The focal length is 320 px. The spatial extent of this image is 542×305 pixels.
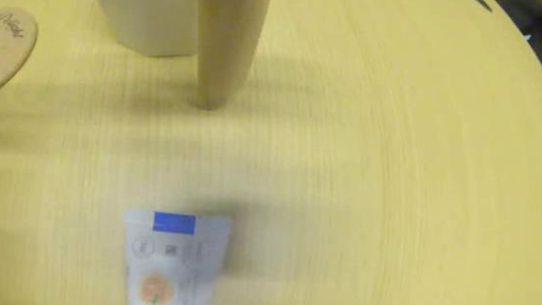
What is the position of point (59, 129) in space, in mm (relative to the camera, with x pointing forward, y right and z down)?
(124, -96, -16)

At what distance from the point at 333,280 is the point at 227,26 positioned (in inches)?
4.84

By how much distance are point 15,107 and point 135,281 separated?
11.8 cm

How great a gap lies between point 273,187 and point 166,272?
0.062 meters

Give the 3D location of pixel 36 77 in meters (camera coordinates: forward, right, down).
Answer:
(0.129, -0.115, -0.052)

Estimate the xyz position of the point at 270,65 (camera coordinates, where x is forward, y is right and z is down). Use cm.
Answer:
(16.0, 0.3, -5.0)

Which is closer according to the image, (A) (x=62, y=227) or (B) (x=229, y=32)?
(B) (x=229, y=32)

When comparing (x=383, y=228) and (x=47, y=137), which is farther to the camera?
(x=383, y=228)

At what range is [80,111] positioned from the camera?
13.0 cm

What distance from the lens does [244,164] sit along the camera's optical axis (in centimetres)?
14.0

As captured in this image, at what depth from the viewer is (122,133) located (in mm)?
131

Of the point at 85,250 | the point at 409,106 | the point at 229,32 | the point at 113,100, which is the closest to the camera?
the point at 229,32

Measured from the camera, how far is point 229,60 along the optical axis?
105mm

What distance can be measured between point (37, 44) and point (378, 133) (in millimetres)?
193

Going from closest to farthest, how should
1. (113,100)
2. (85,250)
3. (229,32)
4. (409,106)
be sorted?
(229,32)
(85,250)
(113,100)
(409,106)

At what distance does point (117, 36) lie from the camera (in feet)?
0.457

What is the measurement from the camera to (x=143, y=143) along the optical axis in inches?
5.18

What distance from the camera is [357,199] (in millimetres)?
149

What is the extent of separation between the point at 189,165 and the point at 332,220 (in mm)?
71

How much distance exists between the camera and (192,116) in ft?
0.463

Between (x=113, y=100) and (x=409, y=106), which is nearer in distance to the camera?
(x=113, y=100)

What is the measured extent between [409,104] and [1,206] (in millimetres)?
230

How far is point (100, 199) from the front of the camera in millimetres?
119
